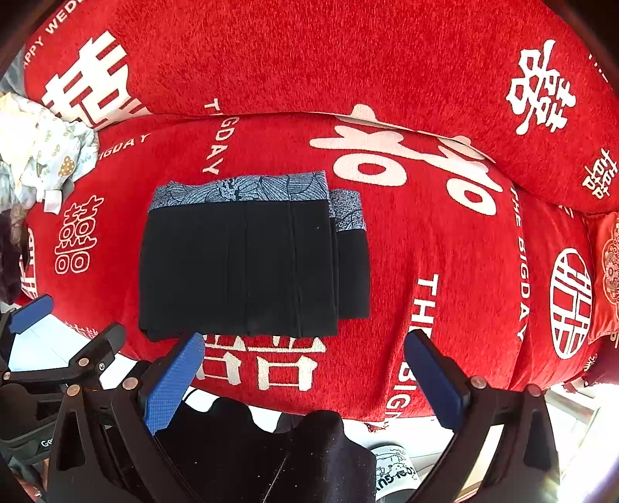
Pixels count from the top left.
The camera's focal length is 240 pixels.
Based on this photo, what's the distance between the point at (x=114, y=278) and the point at (x=339, y=396)? Measure in mm. Return JSON.
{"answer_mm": 443}
Determine the distance from the point at (x=340, y=88) to the point at (x=452, y=176). Measure in mm. Return JSON.
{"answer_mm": 243}
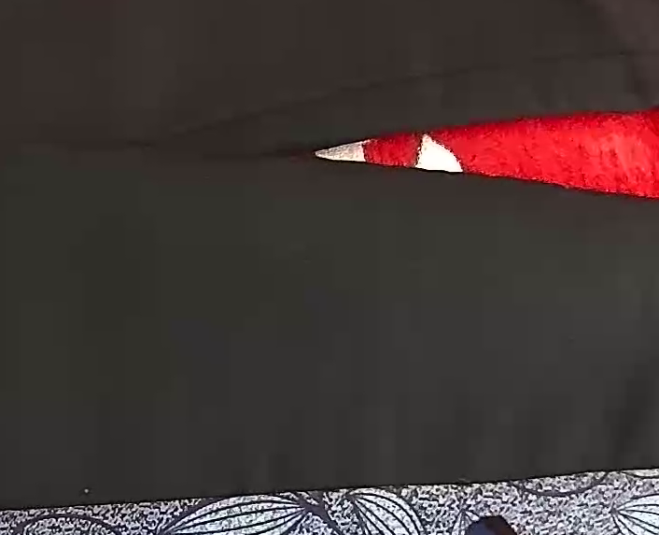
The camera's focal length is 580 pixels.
Based on this photo, what's the distance between the point at (x=417, y=474) and the point at (x=483, y=184)? Measure in mm. Return JSON.
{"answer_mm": 113}
Determine the distance from the point at (x=92, y=309) to the point at (x=493, y=289). Measure in mm. Return JSON.
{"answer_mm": 148}
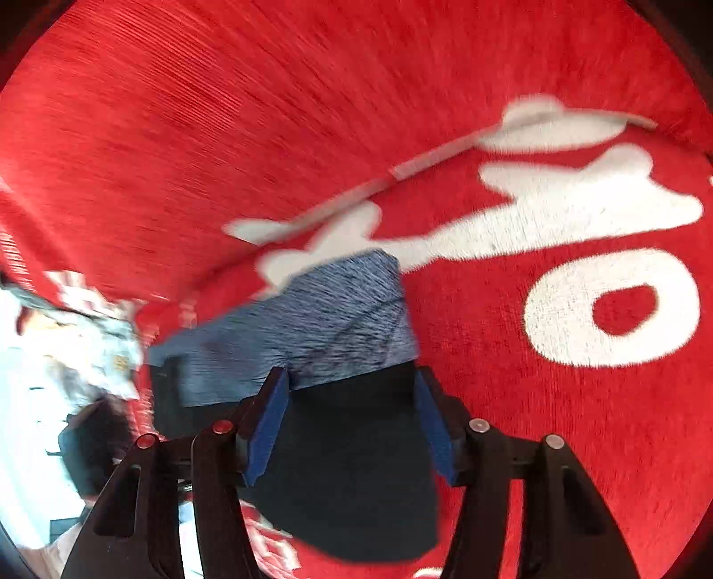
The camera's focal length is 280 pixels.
Based on this photo, what's the distance between the point at (x=428, y=414) and the point at (x=438, y=166)? Measure in mm. Return JSON.
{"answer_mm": 165}
Determine the distance from the point at (x=191, y=153) to the point at (x=476, y=165). Measure in mm. Return JSON.
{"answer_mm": 184}
